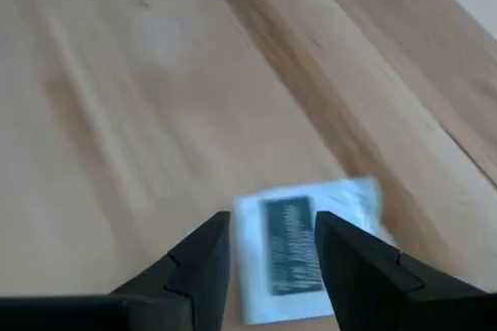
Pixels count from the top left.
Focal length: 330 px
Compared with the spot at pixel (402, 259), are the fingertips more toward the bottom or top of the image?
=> Top.
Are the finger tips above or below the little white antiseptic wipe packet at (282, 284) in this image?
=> Above.
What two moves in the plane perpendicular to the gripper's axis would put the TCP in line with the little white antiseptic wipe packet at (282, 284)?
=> 0.004 meters right; 0.031 meters down.
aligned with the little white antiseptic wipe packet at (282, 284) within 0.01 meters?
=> No.
